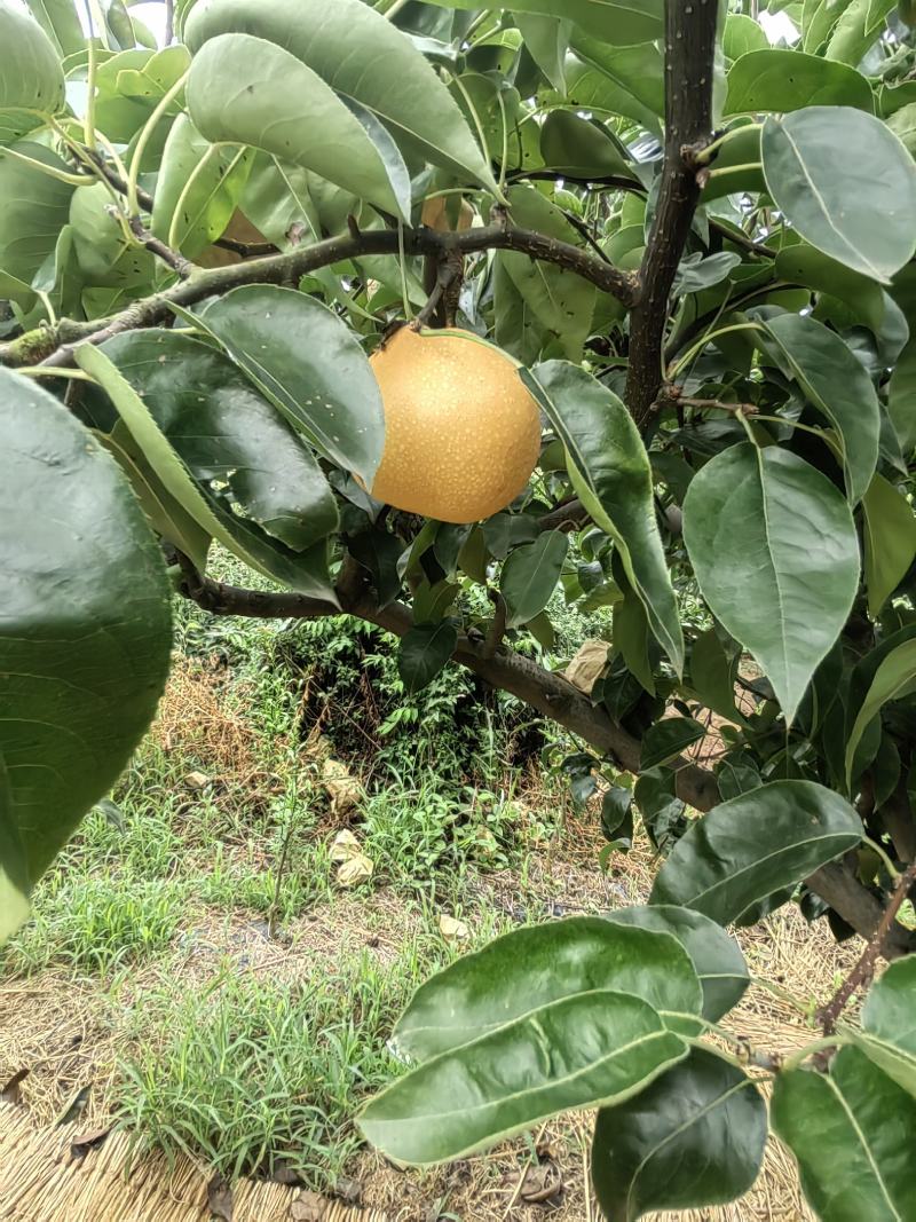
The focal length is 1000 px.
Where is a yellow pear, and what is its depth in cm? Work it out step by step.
Pixel: (453, 426)
Edge pixels: (432, 331), (473, 520)
Span in pixels = √((473 - 432)² + (520 - 331)²) = 193 px
Actual span ≈ 9.1 cm
Distance = focal length · actual span / span in pixels = 1000 · 9.1 / 193 = 47.2 cm
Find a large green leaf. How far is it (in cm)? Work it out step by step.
Pixel: (523, 1077)
Edge pixels: (366, 1135), (664, 1025)
Span in pixels = √((664 - 366)² + (1135 - 1025)²) = 318 px
Actual span ≈ 9.6 cm
Distance = focal length · actual span / span in pixels = 1000 · 9.6 / 318 = 30.2 cm
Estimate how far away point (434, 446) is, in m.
0.47
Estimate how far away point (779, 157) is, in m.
0.38
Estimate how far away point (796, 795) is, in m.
0.47
